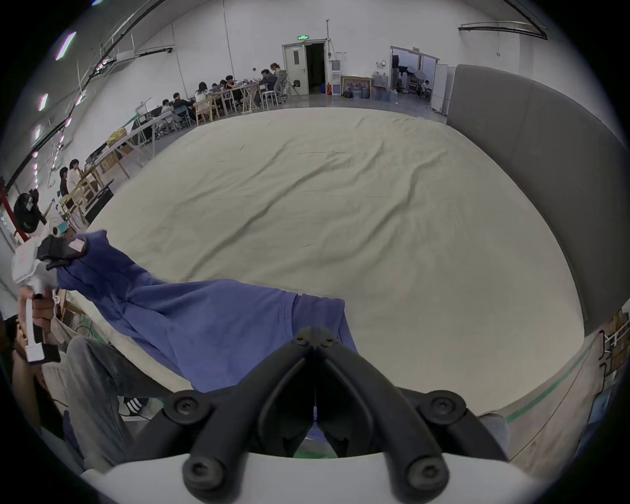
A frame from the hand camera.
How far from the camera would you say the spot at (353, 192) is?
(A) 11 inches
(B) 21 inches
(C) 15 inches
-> C
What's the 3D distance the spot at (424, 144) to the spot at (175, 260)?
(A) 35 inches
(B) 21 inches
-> A
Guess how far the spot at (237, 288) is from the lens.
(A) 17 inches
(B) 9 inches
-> B
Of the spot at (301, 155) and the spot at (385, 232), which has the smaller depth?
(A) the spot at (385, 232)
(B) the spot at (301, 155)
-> A
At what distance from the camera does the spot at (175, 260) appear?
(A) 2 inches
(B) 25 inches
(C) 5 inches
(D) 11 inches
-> D
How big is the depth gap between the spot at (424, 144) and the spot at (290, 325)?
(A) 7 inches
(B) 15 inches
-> B
